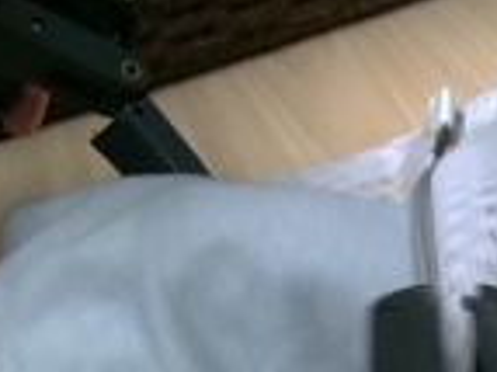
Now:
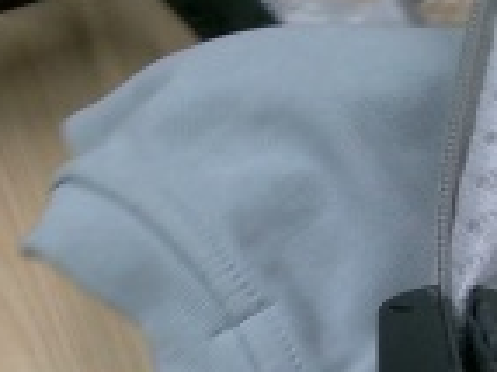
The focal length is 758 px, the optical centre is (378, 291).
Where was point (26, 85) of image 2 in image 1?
out of view
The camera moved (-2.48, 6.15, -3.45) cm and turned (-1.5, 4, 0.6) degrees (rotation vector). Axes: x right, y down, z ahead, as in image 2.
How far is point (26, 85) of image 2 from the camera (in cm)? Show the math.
In image 1: out of view, so can't triangulate
Estimated depth ≈ 29.7 cm
